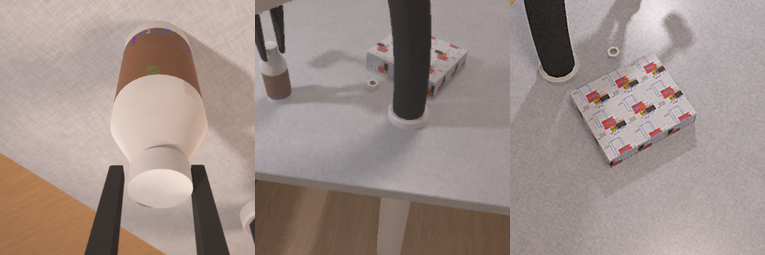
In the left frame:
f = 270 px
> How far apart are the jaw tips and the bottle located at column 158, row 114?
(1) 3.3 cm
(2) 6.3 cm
(1)
